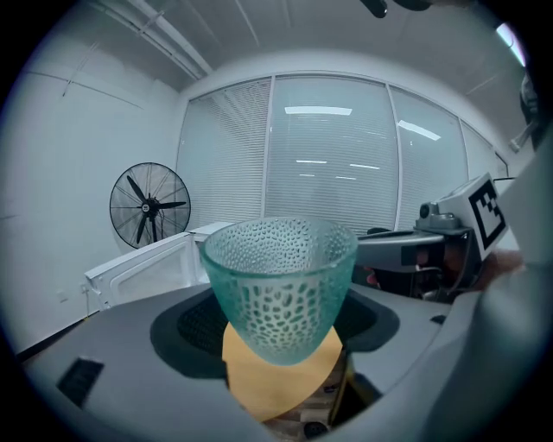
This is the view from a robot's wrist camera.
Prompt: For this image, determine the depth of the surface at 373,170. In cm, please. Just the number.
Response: 84.4

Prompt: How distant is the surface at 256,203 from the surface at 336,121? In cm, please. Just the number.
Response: 95.5

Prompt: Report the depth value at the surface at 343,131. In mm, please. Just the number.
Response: 853

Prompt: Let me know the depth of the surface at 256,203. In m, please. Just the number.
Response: 1.076

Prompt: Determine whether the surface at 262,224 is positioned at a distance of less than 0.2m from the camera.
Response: yes

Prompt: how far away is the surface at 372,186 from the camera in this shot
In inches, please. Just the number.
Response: 33.9

